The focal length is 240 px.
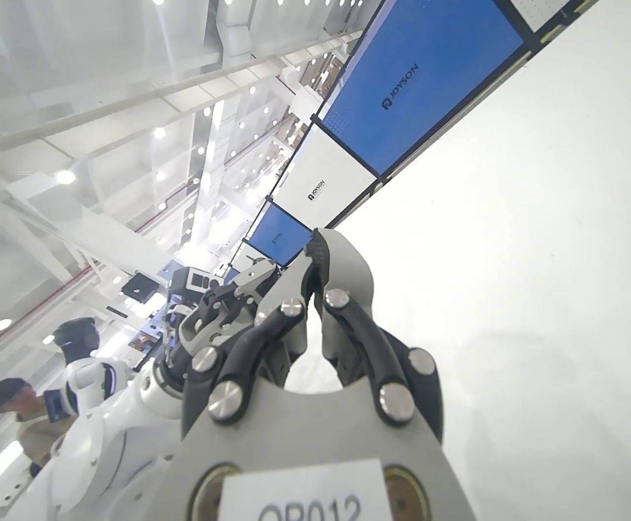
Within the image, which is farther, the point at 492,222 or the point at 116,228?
the point at 116,228

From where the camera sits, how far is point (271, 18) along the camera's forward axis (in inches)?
210.25

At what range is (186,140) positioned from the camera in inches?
205.39

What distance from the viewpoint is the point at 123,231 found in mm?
4138

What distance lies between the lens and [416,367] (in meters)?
0.069

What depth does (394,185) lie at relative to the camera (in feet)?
1.674

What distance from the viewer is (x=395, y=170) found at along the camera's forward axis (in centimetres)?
242.0

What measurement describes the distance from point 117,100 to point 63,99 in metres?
0.786

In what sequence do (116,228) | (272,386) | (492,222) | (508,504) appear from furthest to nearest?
(116,228) > (492,222) > (508,504) > (272,386)

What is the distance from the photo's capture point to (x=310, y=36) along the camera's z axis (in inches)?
266.26

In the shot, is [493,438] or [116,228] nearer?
[493,438]

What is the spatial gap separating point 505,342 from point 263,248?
3997 mm

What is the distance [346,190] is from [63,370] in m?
2.722

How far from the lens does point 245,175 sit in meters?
6.890

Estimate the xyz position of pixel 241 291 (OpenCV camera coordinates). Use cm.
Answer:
(-8.5, 4.6, 24.9)

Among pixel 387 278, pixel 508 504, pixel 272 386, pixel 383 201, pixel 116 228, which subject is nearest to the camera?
pixel 272 386

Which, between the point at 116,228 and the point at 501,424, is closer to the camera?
the point at 501,424

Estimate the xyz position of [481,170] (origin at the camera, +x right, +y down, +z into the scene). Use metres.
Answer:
(0.204, -0.098, 0.277)

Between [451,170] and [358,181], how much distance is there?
7.906 ft

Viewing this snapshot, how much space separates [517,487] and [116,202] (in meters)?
6.495

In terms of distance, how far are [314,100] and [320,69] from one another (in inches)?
48.55

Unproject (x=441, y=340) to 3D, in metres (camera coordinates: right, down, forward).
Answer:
(0.102, 0.074, 0.182)

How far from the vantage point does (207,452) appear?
0.171 ft
